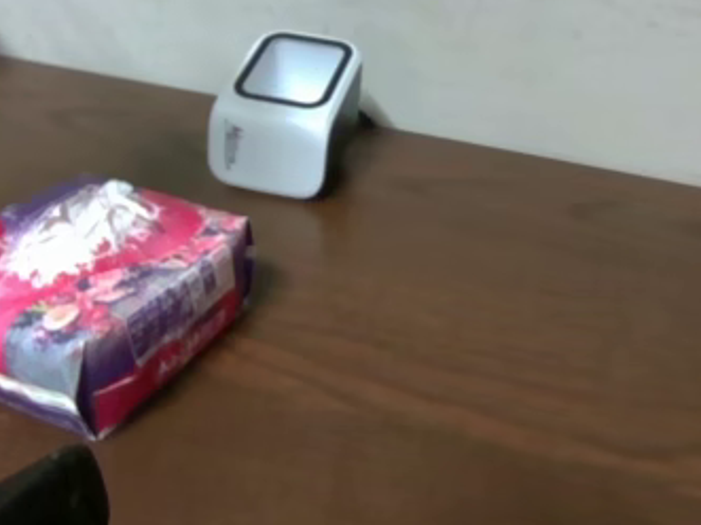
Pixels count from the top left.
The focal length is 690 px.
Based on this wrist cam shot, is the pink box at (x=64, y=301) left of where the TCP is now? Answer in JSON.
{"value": true}
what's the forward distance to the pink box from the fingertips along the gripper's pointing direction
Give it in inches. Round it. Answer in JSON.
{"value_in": 7}
